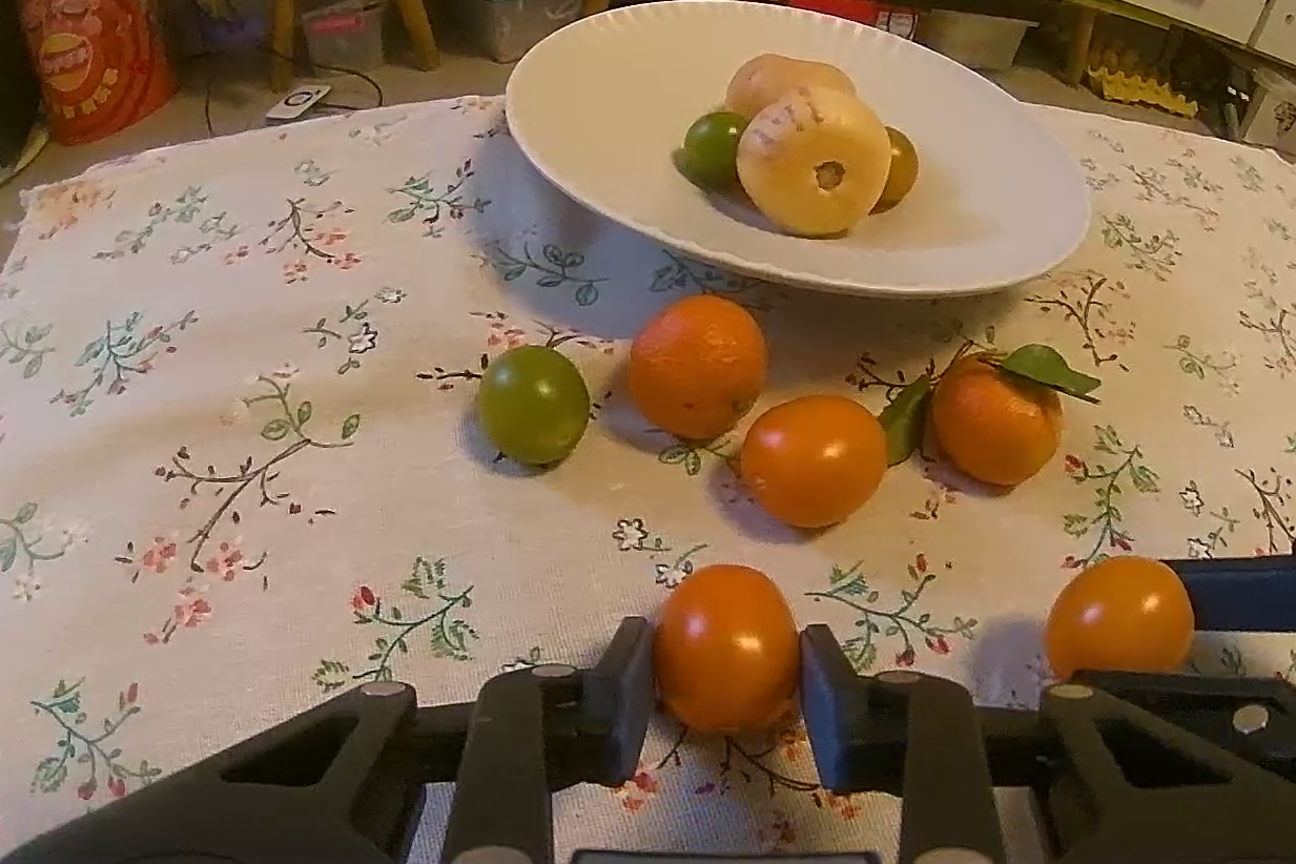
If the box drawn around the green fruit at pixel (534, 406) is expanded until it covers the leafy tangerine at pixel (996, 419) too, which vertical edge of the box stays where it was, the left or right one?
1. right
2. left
2. left
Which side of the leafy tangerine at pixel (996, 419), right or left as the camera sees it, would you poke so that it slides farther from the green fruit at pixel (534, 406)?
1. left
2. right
1. left
